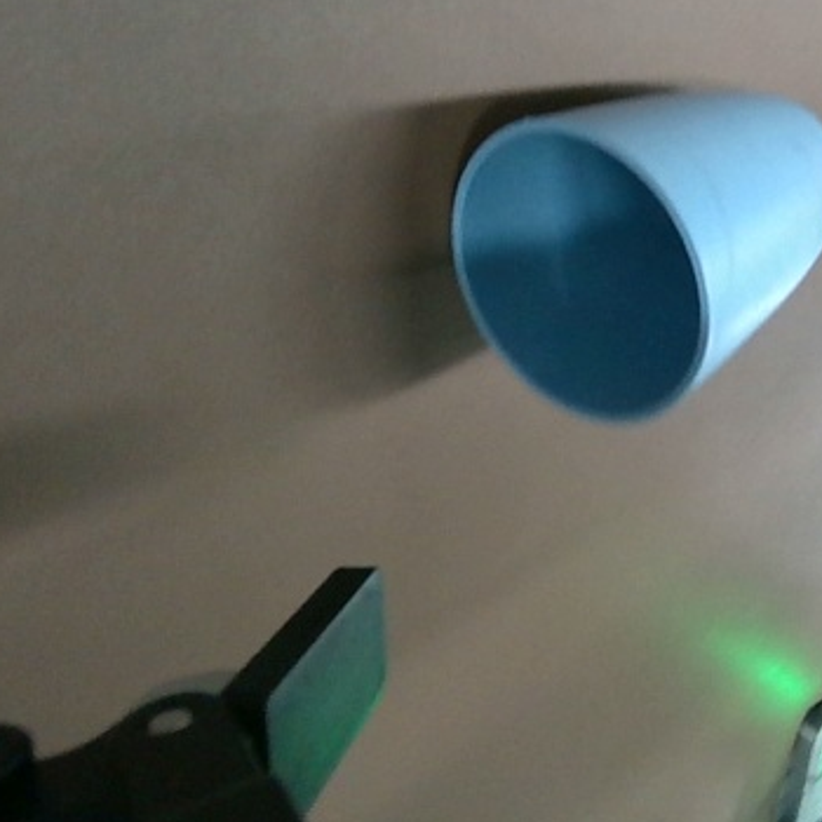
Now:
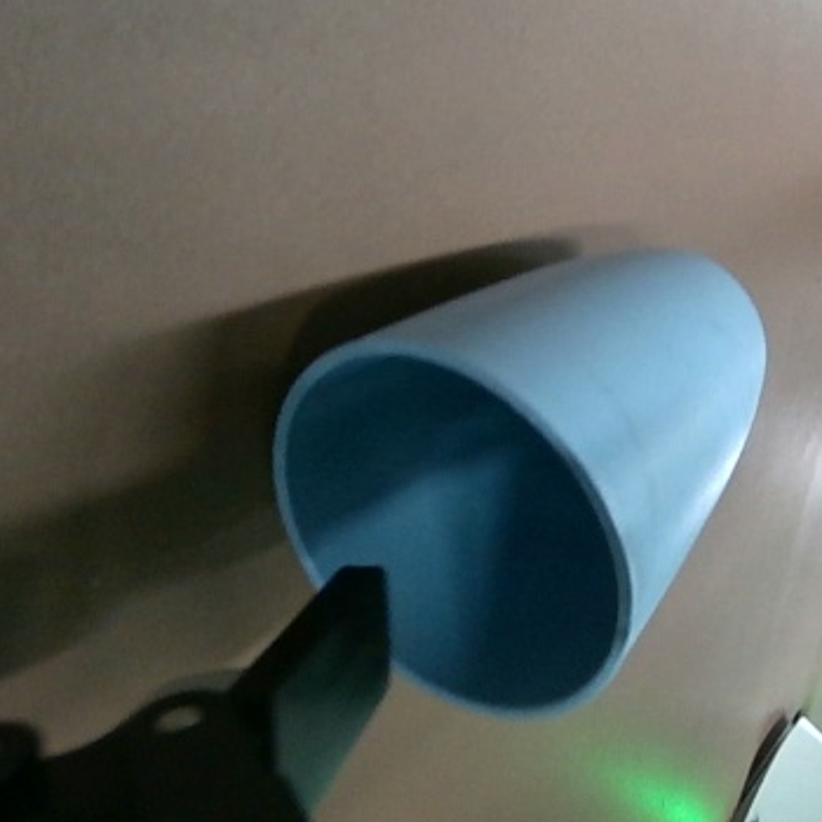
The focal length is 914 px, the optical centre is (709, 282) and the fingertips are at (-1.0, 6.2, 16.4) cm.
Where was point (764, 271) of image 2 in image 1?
out of view
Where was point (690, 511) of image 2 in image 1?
[764, 302]
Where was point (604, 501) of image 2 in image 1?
[695, 247]
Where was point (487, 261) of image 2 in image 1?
[620, 89]
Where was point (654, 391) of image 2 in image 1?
[744, 184]
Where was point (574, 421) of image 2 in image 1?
[677, 188]
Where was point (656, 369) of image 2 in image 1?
[747, 168]
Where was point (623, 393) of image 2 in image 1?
[719, 178]
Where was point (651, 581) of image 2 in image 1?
[731, 326]
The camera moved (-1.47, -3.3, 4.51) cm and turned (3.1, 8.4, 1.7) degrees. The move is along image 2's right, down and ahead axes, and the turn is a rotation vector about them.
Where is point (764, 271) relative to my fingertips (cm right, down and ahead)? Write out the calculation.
Same point in image 1: out of view, so can't triangulate
Estimated depth ≈ 38.5 cm
Right of the camera = (x - centre x) * depth / focal length = (764 - 709) * 38.5 / 914 = 2.3 cm
Down from the camera = (y - centre y) * depth / focal length = (271 - 282) * 38.5 / 914 = -0.5 cm
Offset = (right, down, depth) - fingertips = (2.3, -0.5, 38.5) - (-1.0, 6.2, 16.4) = (3.3, -6.7, 22.1) cm
If I closed now, would that point be between the fingertips? no
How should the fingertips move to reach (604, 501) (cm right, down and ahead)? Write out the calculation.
Same point in image 1: (695, 247)
Lens distortion: small
Corrected for the turn = (695, 247) rotated by (-3.1, -8.4, -1.7) degrees = (559, 299)
Shift in y = 299 - 501 = -202 px
Pixels from centre = 299 - 282 = 17 px
Depth = (focal length * move down - pixels from centre * move ahead) / shift = (914 * (-3.3) - 17 * 4.51) / (-202) = (-3016.2 - 76.67) / (-202) = -3092.87 / (-202) = 15.3 cm
Right of the camera = (x - centre x) * depth / focal length = (604 - 709) * 15.3 / 914 = -1.8 cm
Down from the camera = (y - centre y) * depth / focal length = (501 - 282) * 15.3 / 914 = 3.7 cm
Offset = (right, down, depth) - fingertips = (-1.8, 3.7, 15.3) - (-1.0, 6.2, 16.4) = (-0.8, -2.5, -1.1) cm
If I closed now, would that point be between the fingertips? no
